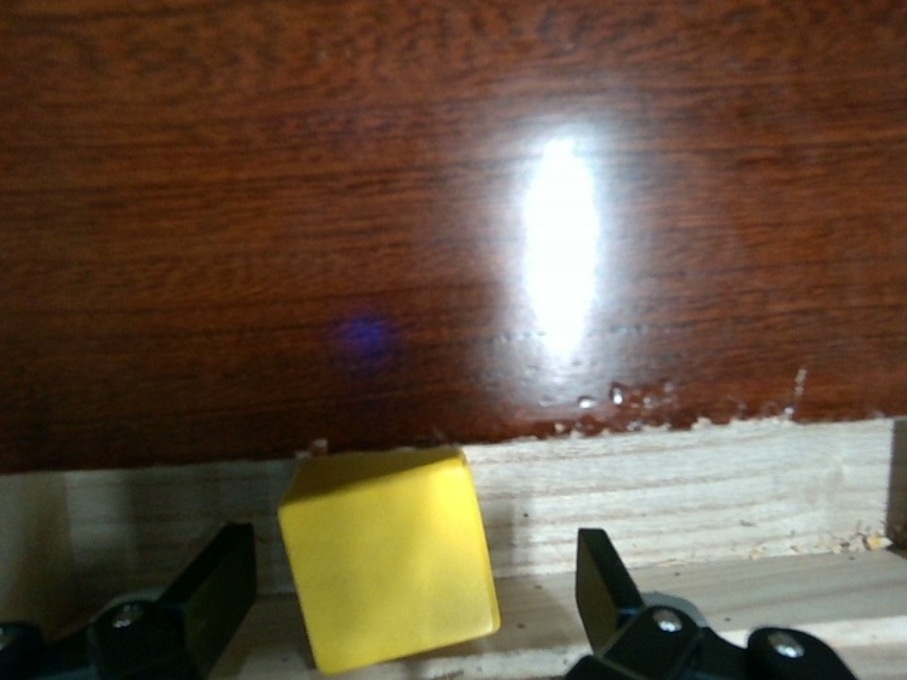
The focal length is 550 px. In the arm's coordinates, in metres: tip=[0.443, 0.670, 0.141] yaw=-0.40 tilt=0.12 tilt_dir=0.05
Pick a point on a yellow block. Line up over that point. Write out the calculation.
Yellow block: pixel (390, 560)
Going straight down, the gripper lands at: (421, 541)
Gap right in the picture ≈ -0.009 m
Gap up in the picture ≈ 0.006 m (measured parallel to the ground, though from here the point appears below the landing spot)
Picture right, in the arm's axes = (cos(yaw), sin(yaw)) = (cos(-0.40), sin(-0.40)) = (0.921, -0.389)
Picture up, in the arm's axes = (-sin(yaw), cos(yaw)) = (0.389, 0.921)
Move = gap right * picture right + gap up * picture up = -0.009 * (0.921, -0.389) + 0.006 * (0.389, 0.921) = (-0.006, 0.009) m
Target = tip + move = (0.443, 0.670) + (-0.006, 0.009) = (0.437, 0.679) m
Distance to move = sqrt((-0.006)^2 + 0.009^2) = 0.011 m
Lined up before moving (within 0.02 m)? 0.011 < 0.02, so yes
